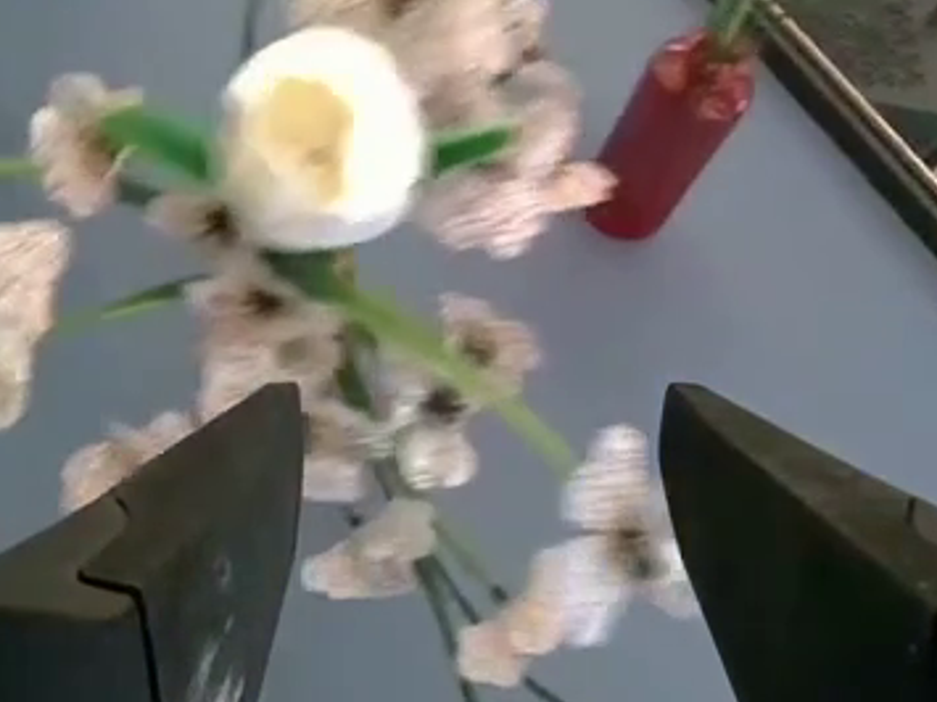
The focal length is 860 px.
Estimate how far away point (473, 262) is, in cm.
47.8
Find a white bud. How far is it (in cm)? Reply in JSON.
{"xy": [318, 133], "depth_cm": 12.5}
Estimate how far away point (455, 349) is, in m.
0.203
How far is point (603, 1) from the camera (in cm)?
58.2
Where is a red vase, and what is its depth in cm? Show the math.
Location: (669, 133)
Edges: (622, 114), (708, 162)
Apparent size = √((708 − 622)² + (162 − 114)²) = 98 px
Actual size ≈ 4.8 cm
Depth = focal length × actual size ÷ apparent size = 860 × 4.8 ÷ 98 = 42.1 cm
